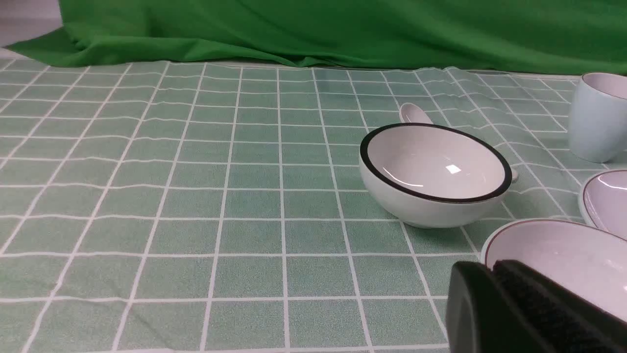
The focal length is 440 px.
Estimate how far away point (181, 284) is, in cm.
28.9
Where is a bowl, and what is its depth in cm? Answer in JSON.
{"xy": [566, 249], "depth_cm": 31.6}
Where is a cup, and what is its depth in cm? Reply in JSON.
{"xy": [597, 125], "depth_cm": 43.4}
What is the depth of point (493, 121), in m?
0.506
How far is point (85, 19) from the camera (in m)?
0.560
